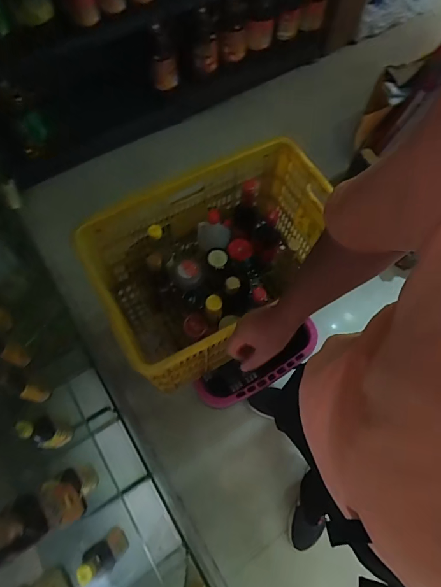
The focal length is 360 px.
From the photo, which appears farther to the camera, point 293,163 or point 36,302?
point 36,302

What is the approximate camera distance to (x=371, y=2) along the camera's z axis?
212.8cm

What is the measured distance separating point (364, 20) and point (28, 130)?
6.438 ft

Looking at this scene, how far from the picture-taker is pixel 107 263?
91.0 cm

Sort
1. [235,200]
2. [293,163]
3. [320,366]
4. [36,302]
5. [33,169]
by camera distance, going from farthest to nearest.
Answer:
[33,169] → [36,302] → [235,200] → [293,163] → [320,366]

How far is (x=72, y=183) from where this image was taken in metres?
1.839

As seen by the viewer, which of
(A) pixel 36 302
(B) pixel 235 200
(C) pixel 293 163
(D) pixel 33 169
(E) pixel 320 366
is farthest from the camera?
(D) pixel 33 169

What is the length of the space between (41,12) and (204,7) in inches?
25.16

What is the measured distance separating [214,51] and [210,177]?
3.966 feet

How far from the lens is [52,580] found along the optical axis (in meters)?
0.569

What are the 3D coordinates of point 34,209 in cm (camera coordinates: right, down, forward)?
(-90.3, -40.9, 176.8)

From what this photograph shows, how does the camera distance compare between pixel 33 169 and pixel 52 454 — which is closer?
pixel 52 454

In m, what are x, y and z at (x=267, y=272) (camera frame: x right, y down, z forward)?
(0.130, -0.057, 0.996)

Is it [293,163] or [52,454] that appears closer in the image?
[293,163]

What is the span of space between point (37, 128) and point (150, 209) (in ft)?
3.739

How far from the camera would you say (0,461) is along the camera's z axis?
936 mm

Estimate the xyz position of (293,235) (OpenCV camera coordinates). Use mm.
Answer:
(204, -161, 1020)

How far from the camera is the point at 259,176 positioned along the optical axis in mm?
925

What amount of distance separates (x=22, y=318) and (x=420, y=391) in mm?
1061

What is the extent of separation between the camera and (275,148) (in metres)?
0.845

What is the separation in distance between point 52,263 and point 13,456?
1042 millimetres

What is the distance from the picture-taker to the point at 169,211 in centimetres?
88.4

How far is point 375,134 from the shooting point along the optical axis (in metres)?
1.408
